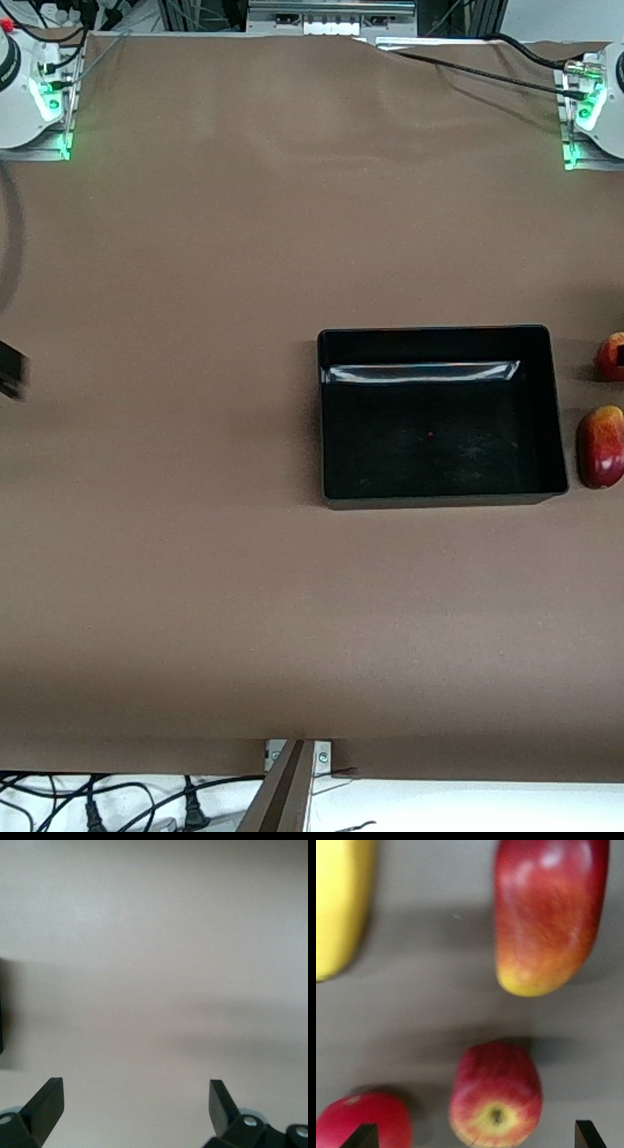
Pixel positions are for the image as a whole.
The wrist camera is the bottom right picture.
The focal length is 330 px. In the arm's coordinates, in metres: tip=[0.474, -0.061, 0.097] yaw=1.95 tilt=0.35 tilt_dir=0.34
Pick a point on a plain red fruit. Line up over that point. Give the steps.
Plain red fruit: pixel (394, 1126)
Going straight down, the gripper lands at: (487, 1025)
Offset right in the image ≈ -0.073 m
Offset up in the image ≈ -0.068 m
Image right, in the arm's axes = (cos(yaw), sin(yaw)) = (cos(1.95), sin(1.95)) = (-0.370, 0.929)
Image up, in the arm's axes = (-sin(yaw), cos(yaw)) = (-0.929, -0.370)
Move = offset right × image right + offset up × image up = -0.073 × (-0.370, 0.929) + (-0.068) × (-0.929, -0.370) = (0.090, -0.043) m
Goal = tip + move = (0.474, -0.061) + (0.090, -0.043) = (0.564, -0.104) m
Length of the move = √(0.090² + (-0.043)²) = 0.100 m
Lined up to begin with (within 0.02 m)? 0.100 ≥ 0.02, so no
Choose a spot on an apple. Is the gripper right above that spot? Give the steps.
Apple: pixel (495, 1096)
Going straight down, the gripper lands at: (487, 1025)
Offset right in the image ≈ 0.006 m
Offset up in the image ≈ -0.020 m
Image right, in the arm's axes = (cos(yaw), sin(yaw)) = (cos(1.95), sin(1.95)) = (-0.370, 0.929)
Image up, in the arm's axes = (-sin(yaw), cos(yaw)) = (-0.929, -0.370)
Move = offset right × image right + offset up × image up = 0.006 × (-0.370, 0.929) + (-0.020) × (-0.929, -0.370) = (0.016, 0.013) m
Goal = tip + move = (0.474, -0.061) + (0.016, 0.013) = (0.490, -0.048) m
Length of the move = √(0.016² + 0.013²) = 0.021 m
Lined up (within 0.02 m)? 0.021 ≥ 0.02, so no
